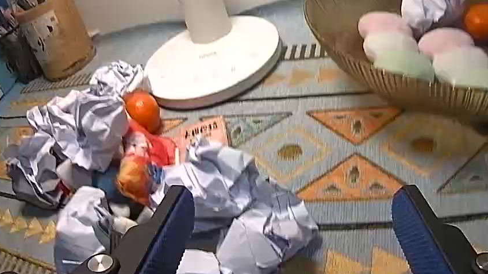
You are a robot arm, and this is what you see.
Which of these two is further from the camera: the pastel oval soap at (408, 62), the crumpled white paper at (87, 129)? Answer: The pastel oval soap
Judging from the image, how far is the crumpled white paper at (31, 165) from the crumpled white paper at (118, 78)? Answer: ~122 mm
